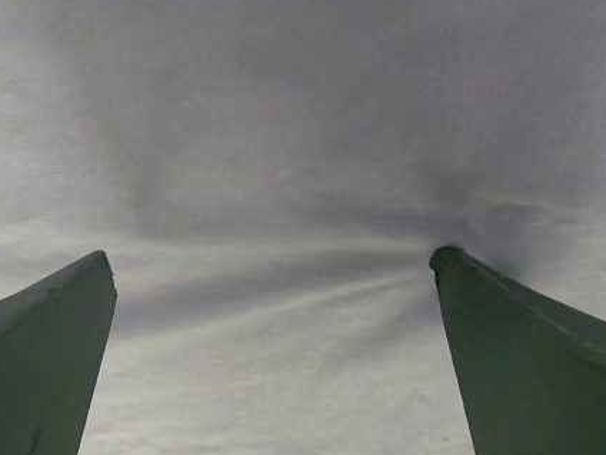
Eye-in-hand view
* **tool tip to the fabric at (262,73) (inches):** 2.0
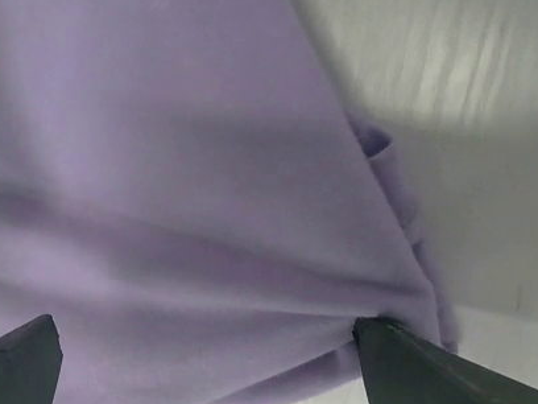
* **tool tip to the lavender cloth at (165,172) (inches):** 2.1
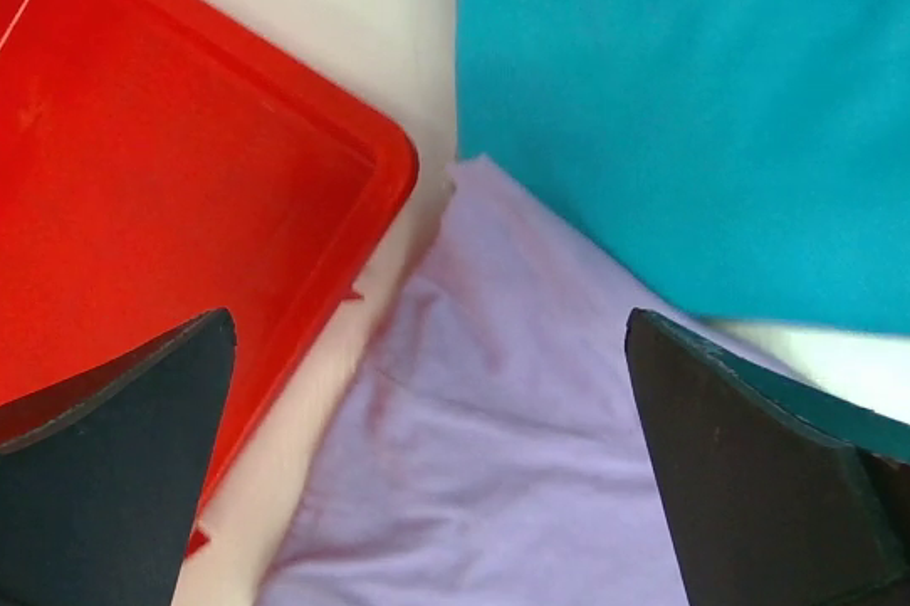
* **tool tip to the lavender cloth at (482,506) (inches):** 7.4
